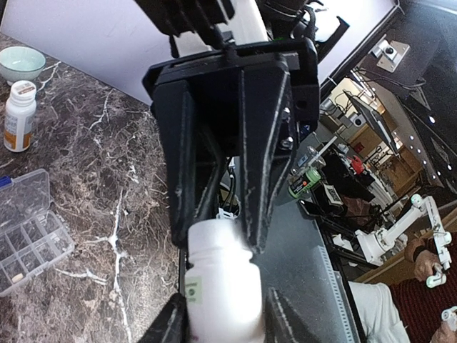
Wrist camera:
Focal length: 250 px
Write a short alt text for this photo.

A black robotic gripper holds a white capped bottle beside a dark marbled surface.

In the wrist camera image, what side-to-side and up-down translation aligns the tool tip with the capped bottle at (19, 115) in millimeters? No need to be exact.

289 millimetres left, 56 millimetres up

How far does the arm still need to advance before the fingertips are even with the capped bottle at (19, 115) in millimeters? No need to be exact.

202 millimetres

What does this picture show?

A black gripper has hold of the top of a white bottle, with a clear divided box, another bottle and a small bowl on a marbled surface to the left, and a cluttered room with a white robot arm and a partly visible person to the right.

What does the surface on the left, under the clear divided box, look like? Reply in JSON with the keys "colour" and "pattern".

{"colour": "dark grey-brown", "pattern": "marbled with white veins"}

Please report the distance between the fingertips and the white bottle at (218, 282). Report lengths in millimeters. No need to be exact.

24 millimetres

